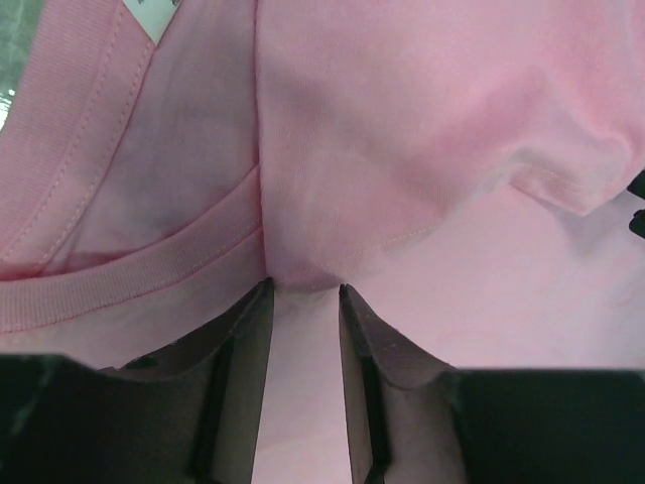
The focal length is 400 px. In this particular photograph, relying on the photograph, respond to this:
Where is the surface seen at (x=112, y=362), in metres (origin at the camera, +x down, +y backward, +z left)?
(0.042, -0.138, 0.074)

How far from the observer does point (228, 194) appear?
0.13 metres

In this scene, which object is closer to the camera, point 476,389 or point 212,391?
point 476,389

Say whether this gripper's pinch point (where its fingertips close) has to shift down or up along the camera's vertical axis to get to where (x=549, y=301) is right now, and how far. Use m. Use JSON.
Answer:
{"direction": "down", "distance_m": 0.024}

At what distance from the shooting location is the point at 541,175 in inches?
6.89

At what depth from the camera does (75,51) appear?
3.67 inches

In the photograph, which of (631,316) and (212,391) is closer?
(212,391)

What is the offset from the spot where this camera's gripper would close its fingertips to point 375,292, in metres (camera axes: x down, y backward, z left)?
(0.005, -0.038, -0.032)

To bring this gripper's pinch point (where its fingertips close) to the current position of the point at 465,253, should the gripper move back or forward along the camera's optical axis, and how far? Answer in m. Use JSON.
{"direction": "forward", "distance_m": 0.056}

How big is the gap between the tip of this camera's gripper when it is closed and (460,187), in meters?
0.07

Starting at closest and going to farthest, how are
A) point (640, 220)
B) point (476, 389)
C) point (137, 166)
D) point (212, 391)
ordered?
point (476, 389)
point (212, 391)
point (137, 166)
point (640, 220)

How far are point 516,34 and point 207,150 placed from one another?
124 mm

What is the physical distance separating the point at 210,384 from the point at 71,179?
72mm

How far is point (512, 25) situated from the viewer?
14.5 cm

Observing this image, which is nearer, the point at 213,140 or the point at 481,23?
the point at 213,140

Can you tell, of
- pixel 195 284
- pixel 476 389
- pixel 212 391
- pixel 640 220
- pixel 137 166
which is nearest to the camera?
pixel 476 389

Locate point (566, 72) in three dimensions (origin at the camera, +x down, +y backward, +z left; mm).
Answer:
(-71, -161, -101)

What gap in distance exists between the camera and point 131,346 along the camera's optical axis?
0.455 feet

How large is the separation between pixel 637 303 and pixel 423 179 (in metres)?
0.35

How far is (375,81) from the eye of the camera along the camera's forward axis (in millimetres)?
129

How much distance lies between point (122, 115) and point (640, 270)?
0.40 m

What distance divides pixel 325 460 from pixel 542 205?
0.20 metres

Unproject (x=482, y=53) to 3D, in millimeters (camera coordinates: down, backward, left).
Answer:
(-71, -145, -60)

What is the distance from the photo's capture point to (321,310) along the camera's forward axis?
175 mm

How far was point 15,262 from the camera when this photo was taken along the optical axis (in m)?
0.11

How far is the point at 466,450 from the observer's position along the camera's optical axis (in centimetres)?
3.2
